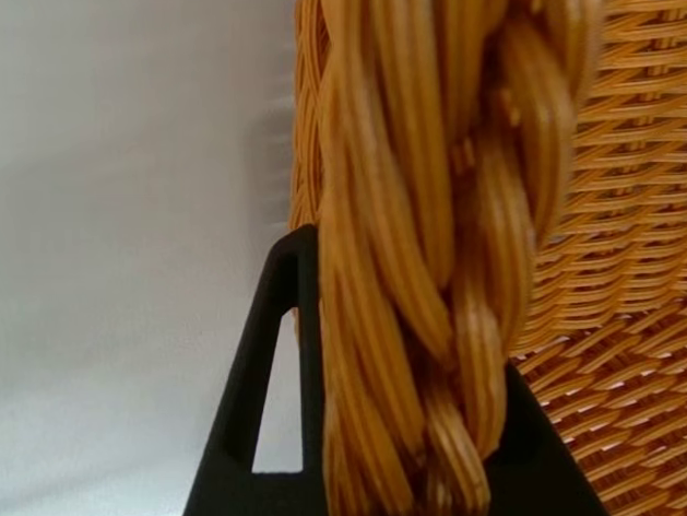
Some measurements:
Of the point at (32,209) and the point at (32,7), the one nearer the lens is the point at (32,7).
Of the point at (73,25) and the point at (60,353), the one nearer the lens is the point at (73,25).
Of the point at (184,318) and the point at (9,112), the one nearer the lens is the point at (9,112).
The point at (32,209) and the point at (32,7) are 4.1 cm apart.
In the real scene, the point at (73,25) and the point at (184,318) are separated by 7.8 cm, point to point.
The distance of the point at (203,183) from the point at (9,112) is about 4.3 cm.
